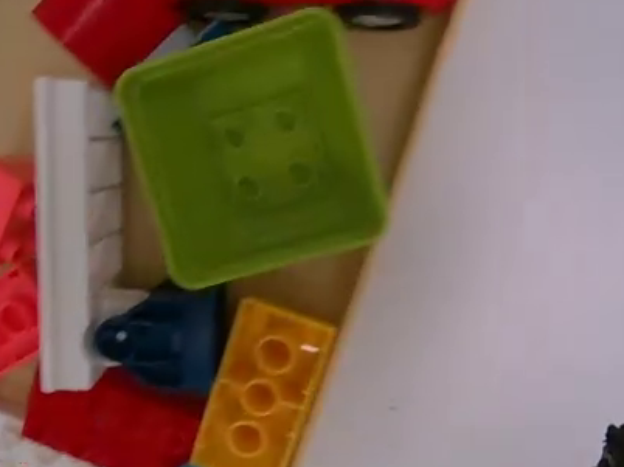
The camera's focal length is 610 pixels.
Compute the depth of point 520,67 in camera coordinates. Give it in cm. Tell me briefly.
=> 20.2 cm or so.
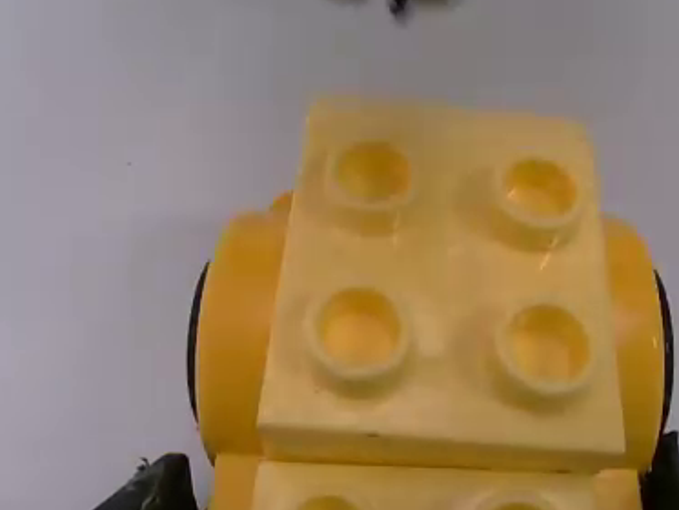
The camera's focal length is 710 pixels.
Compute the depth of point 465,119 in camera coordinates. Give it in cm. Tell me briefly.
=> 7.8 cm or so.
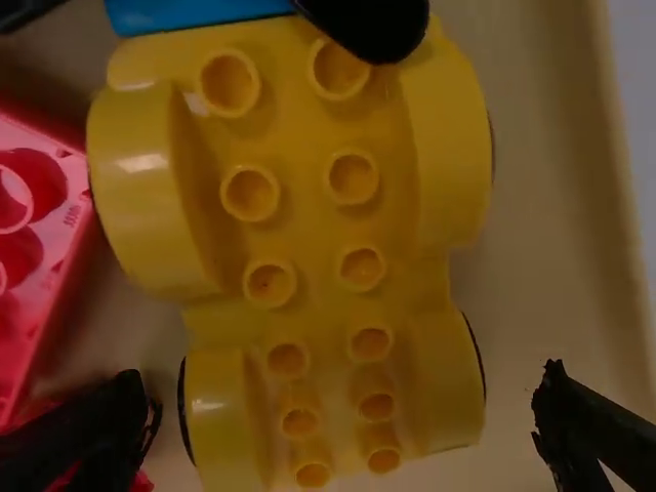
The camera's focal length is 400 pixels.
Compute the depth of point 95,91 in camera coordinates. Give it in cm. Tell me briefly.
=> 7.4 cm or so.
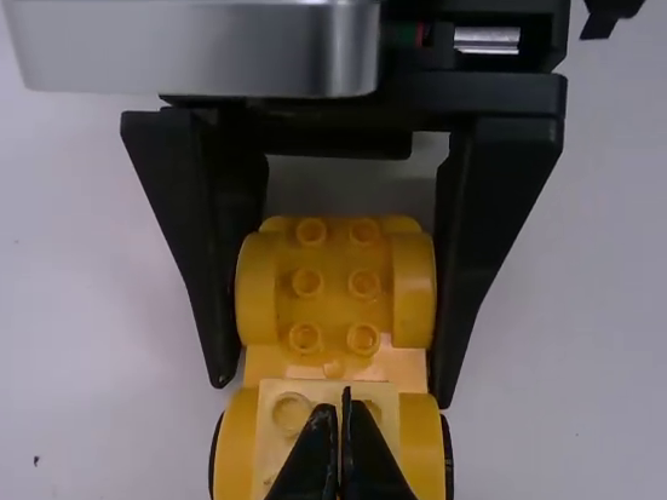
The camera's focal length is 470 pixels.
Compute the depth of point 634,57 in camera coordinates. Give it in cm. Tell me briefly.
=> 19.5 cm or so.
